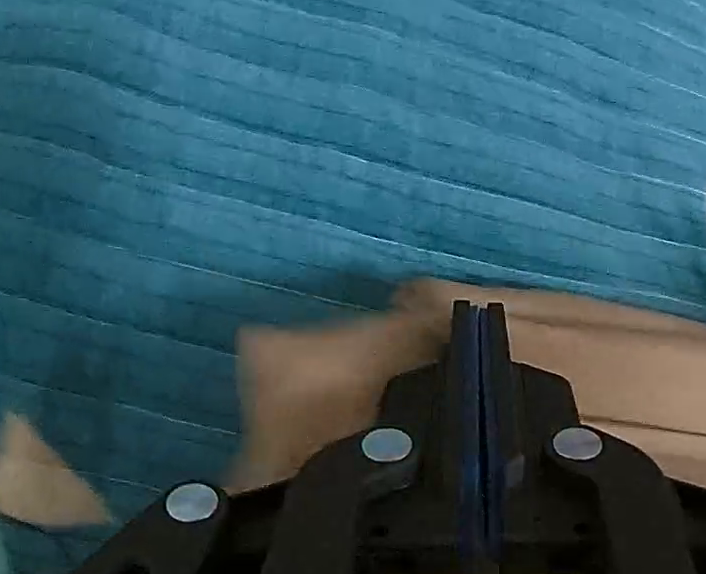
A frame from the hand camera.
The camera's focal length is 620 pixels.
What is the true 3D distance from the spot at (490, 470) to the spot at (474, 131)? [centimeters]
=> ~10.9 cm
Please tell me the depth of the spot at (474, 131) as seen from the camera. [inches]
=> The depth is 6.5 in.
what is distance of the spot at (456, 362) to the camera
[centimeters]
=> About 10.1 cm from the camera.
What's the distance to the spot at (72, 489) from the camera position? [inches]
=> About 5.4 in.
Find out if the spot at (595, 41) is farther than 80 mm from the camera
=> Yes
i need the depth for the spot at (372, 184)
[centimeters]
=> The depth is 15.8 cm.
